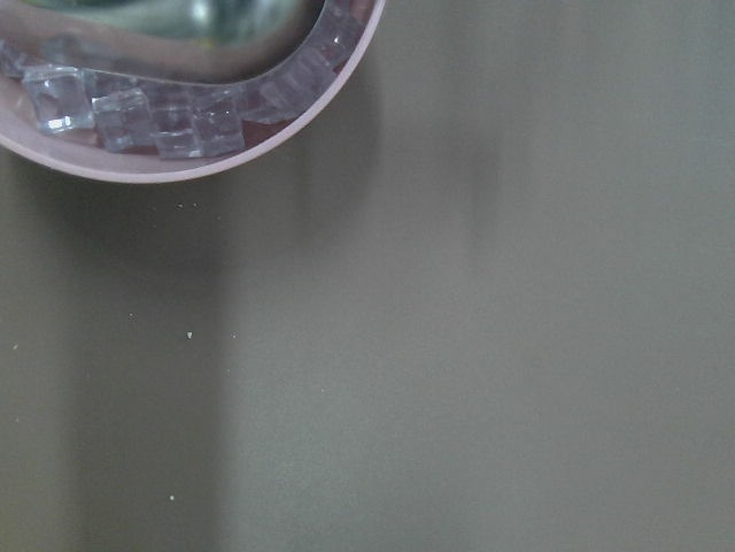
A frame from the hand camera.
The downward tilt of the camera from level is 84 deg.
